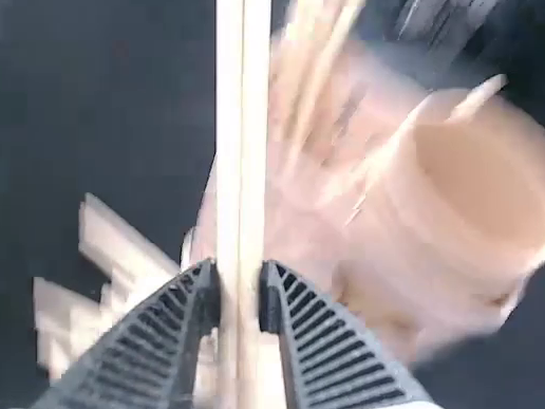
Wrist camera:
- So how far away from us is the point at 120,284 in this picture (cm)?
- 30.9 centimetres.
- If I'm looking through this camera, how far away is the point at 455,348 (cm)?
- 34.5 centimetres.
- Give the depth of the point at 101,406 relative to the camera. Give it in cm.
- 8.1 centimetres.
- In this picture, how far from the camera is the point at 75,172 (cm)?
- 33.7 centimetres.
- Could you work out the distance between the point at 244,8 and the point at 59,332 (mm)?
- 242 millimetres.
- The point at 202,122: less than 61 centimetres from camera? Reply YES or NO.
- YES.
